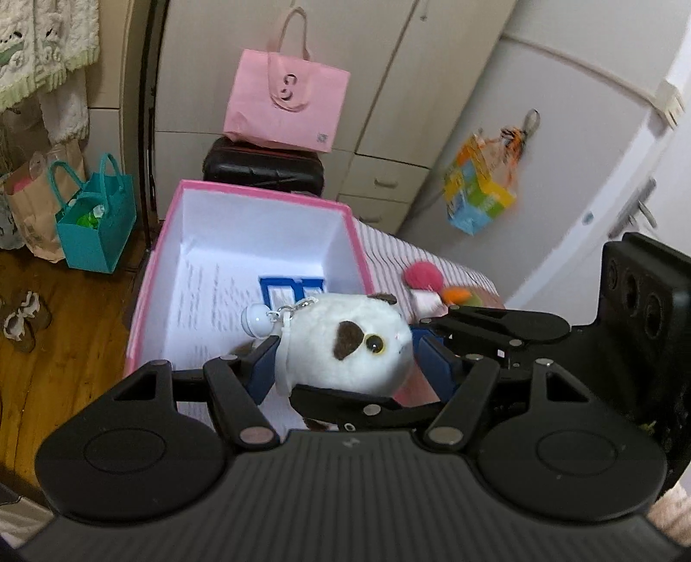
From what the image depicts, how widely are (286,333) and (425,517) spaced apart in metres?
0.11

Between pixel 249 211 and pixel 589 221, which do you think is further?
pixel 589 221

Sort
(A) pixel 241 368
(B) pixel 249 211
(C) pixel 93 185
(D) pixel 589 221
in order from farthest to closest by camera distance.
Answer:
1. (C) pixel 93 185
2. (D) pixel 589 221
3. (B) pixel 249 211
4. (A) pixel 241 368

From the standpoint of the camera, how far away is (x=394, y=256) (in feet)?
1.80

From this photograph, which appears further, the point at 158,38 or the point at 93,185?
the point at 93,185

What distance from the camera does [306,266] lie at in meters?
0.44

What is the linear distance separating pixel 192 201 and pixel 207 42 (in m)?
0.68

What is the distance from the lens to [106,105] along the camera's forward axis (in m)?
0.77

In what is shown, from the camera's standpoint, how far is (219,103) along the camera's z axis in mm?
831

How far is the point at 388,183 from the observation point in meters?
1.26

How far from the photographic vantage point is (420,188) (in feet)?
4.35

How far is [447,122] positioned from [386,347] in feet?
3.85

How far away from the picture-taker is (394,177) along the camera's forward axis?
124.5 centimetres

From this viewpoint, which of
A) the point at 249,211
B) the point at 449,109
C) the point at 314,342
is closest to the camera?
the point at 314,342

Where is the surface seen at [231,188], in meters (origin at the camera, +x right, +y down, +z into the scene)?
(-0.131, -0.087, 0.337)

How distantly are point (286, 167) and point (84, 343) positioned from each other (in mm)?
861

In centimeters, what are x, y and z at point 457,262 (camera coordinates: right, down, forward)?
(38.0, -1.7, 108.5)

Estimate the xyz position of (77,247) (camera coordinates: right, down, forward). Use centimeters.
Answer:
(-79.3, -5.8, 69.4)

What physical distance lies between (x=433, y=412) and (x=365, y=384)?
3.2cm

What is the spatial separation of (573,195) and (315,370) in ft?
2.63

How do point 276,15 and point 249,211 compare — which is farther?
point 276,15

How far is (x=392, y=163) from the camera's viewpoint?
1188 mm

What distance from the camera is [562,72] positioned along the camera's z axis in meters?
0.65
